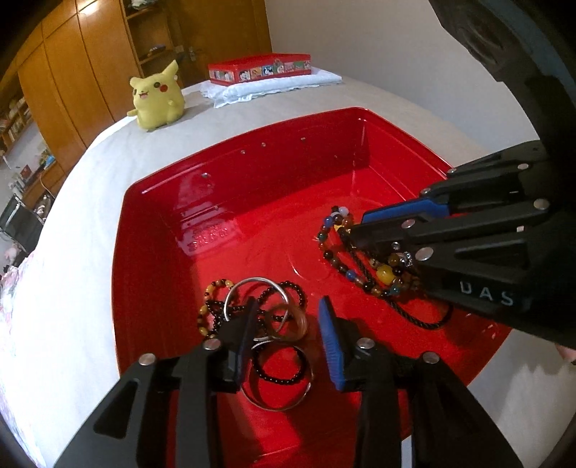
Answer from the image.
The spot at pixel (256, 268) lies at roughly 18 centimeters from the camera.
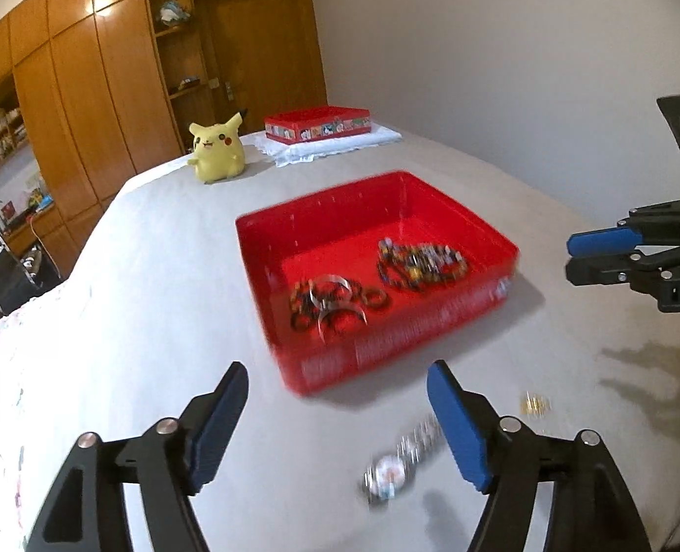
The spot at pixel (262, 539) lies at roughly 15 centimeters from the camera.
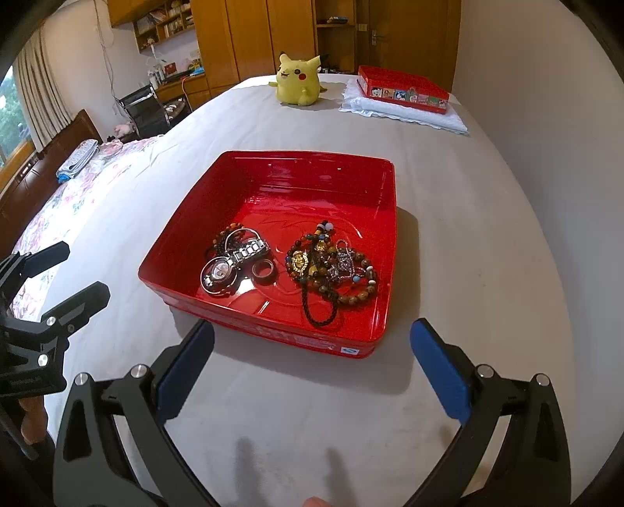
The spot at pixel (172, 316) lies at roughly 25 centimeters from the camera.
